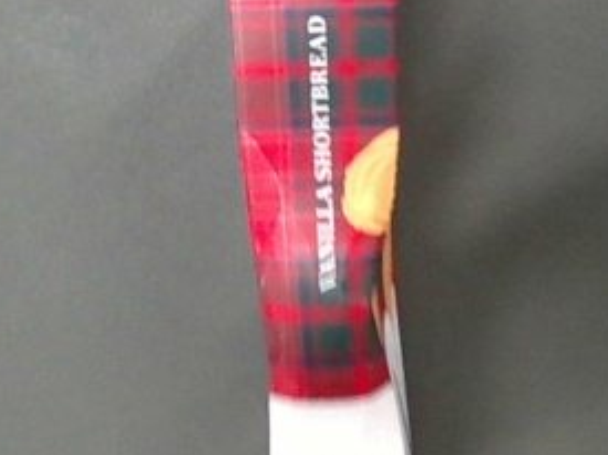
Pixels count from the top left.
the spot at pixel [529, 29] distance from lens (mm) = 301
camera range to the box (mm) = 218
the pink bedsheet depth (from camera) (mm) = Not in frame
